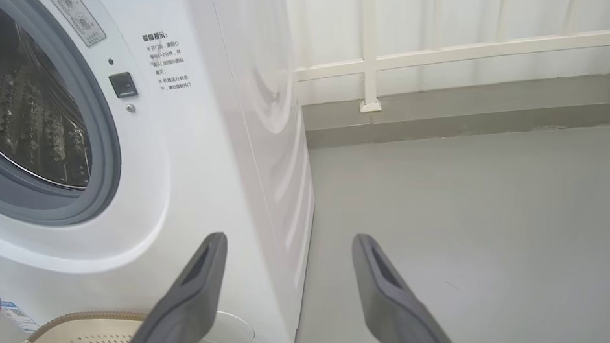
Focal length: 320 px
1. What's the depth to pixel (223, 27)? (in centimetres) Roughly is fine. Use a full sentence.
The camera sees pixel (223, 27) at a depth of 31 cm.
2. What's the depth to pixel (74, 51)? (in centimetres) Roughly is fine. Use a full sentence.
The camera sees pixel (74, 51) at a depth of 30 cm.
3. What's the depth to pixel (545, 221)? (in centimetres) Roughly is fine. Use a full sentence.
The camera sees pixel (545, 221) at a depth of 69 cm.
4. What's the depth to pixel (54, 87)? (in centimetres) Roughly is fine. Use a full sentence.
The camera sees pixel (54, 87) at a depth of 52 cm.
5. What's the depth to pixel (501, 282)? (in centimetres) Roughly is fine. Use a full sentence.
The camera sees pixel (501, 282) at a depth of 57 cm.
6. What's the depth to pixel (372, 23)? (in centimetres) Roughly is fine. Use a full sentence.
The camera sees pixel (372, 23) at a depth of 108 cm.
